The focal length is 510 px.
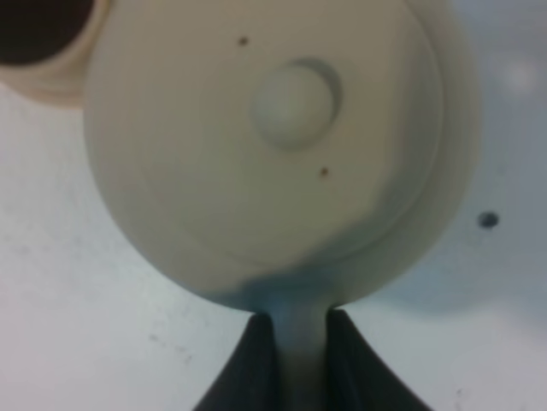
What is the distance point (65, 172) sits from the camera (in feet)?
0.642

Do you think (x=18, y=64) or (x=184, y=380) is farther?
(x=184, y=380)

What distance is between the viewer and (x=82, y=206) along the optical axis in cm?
19.6

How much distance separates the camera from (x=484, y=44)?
0.191 m

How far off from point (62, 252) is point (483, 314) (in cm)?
16.0

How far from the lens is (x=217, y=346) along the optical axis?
198mm

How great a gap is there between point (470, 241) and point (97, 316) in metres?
0.144

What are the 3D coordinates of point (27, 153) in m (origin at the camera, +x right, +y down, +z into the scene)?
(-0.092, -0.020, 0.196)

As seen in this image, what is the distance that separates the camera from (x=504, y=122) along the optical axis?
0.631ft

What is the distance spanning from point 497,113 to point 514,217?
3.9cm

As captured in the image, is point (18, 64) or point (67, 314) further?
point (67, 314)

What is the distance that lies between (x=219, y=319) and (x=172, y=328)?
18 millimetres

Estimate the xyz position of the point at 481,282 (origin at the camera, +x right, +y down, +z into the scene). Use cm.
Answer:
(7.8, 2.8, 19.4)

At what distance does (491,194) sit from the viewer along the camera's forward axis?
19.3 centimetres

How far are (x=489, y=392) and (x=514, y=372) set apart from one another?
12 mm

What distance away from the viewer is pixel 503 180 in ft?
0.634

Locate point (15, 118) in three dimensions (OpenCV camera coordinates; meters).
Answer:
(-0.096, -0.033, 0.195)

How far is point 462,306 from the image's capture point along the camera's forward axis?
0.638 feet

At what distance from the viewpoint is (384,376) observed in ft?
0.288

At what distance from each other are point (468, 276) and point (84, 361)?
0.490ft
